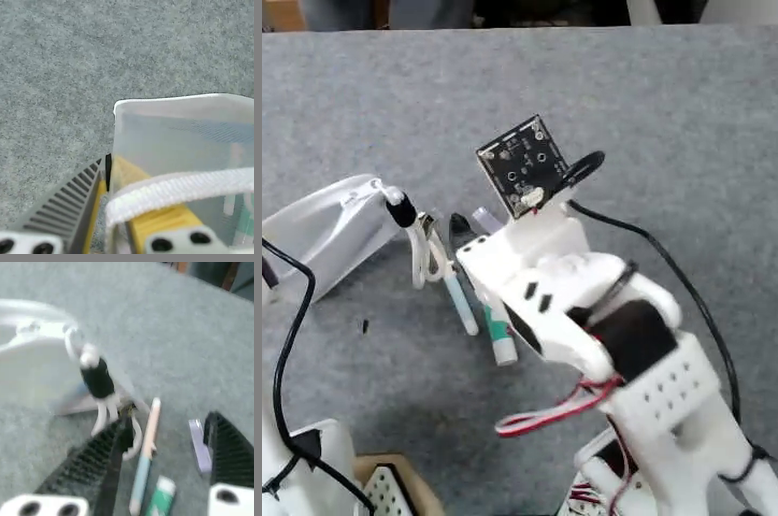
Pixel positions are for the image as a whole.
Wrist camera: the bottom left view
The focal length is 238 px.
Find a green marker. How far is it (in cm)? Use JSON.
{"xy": [161, 499], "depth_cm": 25.4}
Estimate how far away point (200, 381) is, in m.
0.344
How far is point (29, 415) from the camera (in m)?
0.314
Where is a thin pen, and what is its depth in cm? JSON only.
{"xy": [145, 452], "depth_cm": 28.1}
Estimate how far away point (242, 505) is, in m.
0.072
